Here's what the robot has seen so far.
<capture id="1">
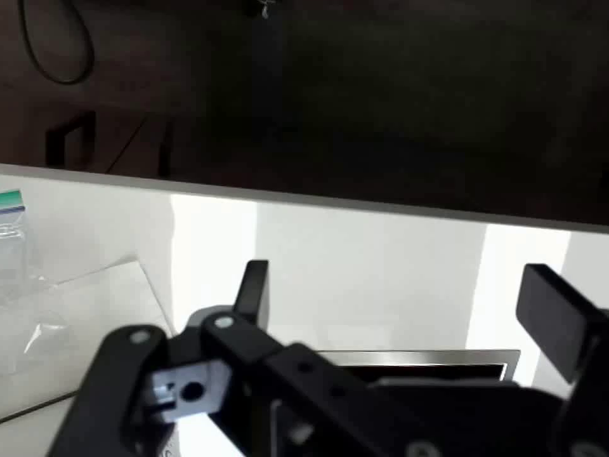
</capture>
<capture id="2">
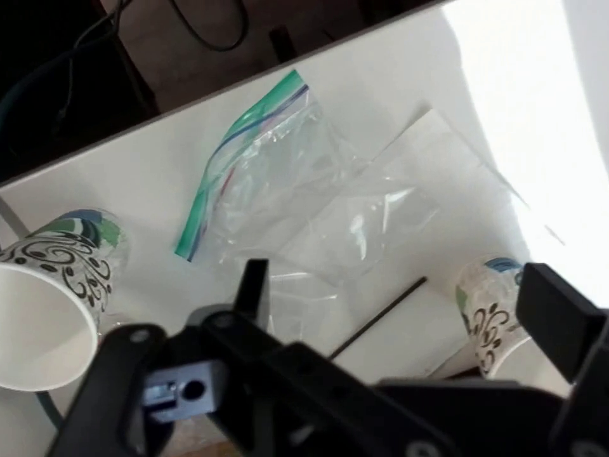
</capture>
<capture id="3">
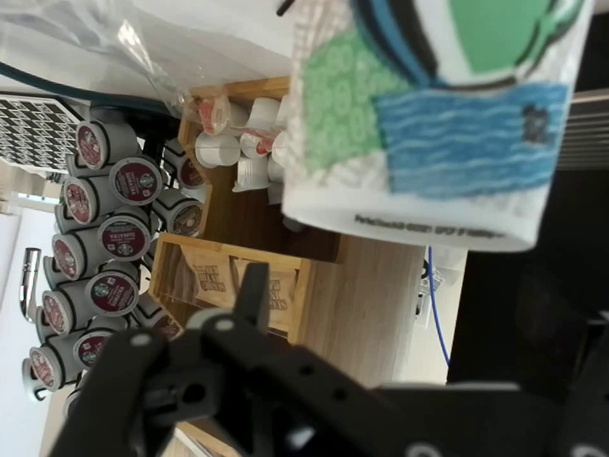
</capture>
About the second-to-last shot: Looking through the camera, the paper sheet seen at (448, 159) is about 34.3 cm away.
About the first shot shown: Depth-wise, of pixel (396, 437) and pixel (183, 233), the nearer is pixel (396, 437).
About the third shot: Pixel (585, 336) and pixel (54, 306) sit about 50.0 cm from each other.
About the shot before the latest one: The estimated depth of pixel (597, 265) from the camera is 38.1 cm.
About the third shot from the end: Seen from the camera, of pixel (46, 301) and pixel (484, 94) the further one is pixel (484, 94).
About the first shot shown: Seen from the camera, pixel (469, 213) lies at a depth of 48.4 cm.
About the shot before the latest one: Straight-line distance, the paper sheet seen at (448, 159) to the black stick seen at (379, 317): 14.6 cm.
